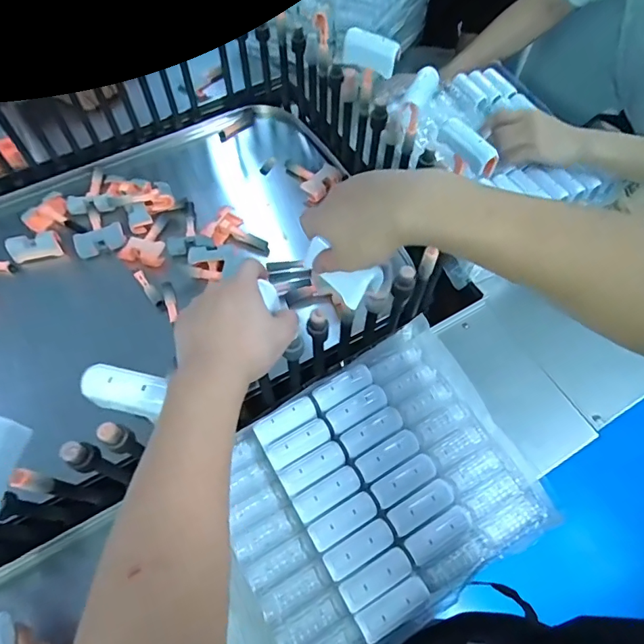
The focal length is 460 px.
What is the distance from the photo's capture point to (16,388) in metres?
0.675

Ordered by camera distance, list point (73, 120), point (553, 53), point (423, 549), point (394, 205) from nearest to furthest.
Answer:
point (394, 205) < point (423, 549) < point (73, 120) < point (553, 53)

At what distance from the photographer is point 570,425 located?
0.633 metres

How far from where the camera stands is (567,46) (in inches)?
48.68

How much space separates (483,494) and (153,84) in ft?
2.791

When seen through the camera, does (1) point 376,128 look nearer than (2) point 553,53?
Yes

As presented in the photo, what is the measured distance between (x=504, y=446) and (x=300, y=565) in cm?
27.9

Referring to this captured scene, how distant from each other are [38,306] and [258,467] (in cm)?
48.8

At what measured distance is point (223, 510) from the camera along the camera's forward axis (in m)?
0.288

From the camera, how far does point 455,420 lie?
1.860ft

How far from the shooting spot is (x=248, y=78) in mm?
901

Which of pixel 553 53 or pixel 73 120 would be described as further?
pixel 553 53

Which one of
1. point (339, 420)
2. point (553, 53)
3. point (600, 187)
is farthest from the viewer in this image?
point (553, 53)

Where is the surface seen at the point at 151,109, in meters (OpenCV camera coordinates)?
(-0.318, -0.397, 0.855)

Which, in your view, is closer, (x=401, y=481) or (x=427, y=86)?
(x=401, y=481)

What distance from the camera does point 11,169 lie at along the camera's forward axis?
2.673 ft

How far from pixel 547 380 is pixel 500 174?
1.028 feet

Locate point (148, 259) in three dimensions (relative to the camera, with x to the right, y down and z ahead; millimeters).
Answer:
(-281, -101, 742)

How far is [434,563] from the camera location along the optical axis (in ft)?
1.568

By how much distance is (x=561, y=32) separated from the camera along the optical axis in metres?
1.262

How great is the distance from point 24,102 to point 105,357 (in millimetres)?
442

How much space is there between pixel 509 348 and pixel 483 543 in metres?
0.290

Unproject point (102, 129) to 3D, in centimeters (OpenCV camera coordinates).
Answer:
(-40.4, -35.5, 84.4)
